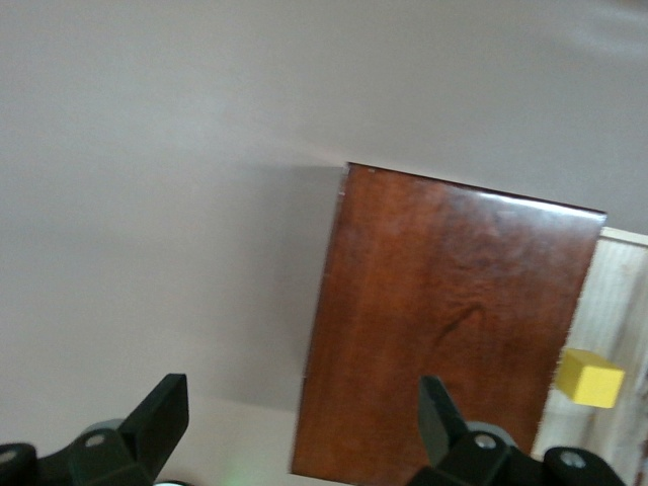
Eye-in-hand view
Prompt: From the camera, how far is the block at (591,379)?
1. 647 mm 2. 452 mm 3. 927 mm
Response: 2

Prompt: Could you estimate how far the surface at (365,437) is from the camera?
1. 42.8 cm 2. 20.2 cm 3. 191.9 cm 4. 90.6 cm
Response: 1

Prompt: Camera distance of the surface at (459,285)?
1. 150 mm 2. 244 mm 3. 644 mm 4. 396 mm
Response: 4

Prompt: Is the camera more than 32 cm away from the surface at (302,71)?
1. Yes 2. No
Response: 1

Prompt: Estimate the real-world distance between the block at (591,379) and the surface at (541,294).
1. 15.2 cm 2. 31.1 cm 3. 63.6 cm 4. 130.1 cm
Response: 1

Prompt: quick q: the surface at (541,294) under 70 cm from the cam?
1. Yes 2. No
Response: 1

